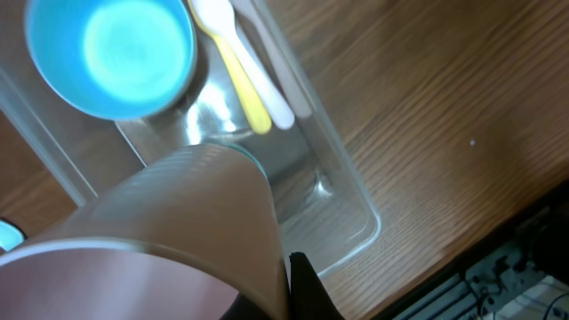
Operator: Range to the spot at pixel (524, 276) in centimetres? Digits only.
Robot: 32.3
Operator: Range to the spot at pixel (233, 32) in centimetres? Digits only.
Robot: 27.3
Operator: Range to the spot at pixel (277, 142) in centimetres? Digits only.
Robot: 30.7
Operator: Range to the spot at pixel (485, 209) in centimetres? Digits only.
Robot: 34.3
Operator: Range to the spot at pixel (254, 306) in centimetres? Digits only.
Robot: 6.1
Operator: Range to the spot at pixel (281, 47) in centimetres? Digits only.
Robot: 29.0
